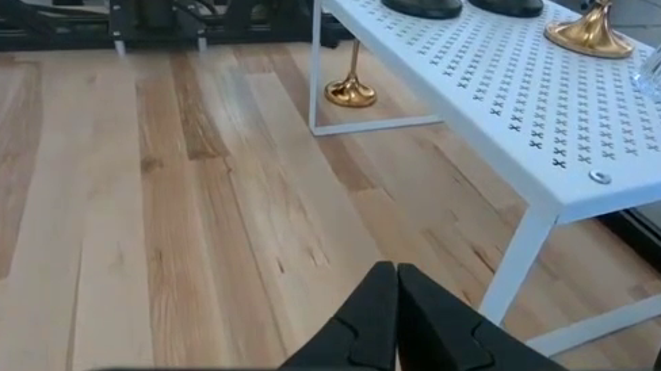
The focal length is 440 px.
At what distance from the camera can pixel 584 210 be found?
180 millimetres

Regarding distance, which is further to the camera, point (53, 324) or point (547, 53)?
point (547, 53)

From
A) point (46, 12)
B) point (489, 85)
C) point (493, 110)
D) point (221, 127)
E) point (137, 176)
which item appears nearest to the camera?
point (493, 110)

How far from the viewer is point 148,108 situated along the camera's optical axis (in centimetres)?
50.8

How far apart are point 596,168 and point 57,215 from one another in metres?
0.378

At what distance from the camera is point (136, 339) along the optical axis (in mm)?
279

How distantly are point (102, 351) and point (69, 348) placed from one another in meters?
0.020

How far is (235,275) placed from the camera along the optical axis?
1.072 feet

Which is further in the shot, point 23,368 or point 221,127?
point 221,127

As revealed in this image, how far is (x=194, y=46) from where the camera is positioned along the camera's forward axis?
65.6 cm

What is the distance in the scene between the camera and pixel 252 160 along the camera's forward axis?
0.445 meters

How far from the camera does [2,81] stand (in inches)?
20.77

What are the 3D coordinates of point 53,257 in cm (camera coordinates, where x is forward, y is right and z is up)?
(32.8, -20.0, -5.3)

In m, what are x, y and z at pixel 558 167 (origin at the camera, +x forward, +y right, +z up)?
(0.192, 0.102, 0.008)

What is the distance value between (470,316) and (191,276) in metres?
0.283

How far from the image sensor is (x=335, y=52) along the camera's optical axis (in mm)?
694

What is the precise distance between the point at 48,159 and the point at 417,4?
1.165ft

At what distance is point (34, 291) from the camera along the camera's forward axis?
30.3cm

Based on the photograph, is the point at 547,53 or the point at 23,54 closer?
the point at 547,53

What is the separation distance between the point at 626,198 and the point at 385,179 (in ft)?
0.859

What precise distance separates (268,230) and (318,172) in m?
0.095

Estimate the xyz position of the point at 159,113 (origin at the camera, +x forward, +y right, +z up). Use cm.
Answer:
(50.2, -18.8, 7.9)

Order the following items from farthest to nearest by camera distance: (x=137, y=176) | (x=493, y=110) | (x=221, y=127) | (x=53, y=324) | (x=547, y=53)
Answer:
(x=221, y=127)
(x=137, y=176)
(x=547, y=53)
(x=53, y=324)
(x=493, y=110)
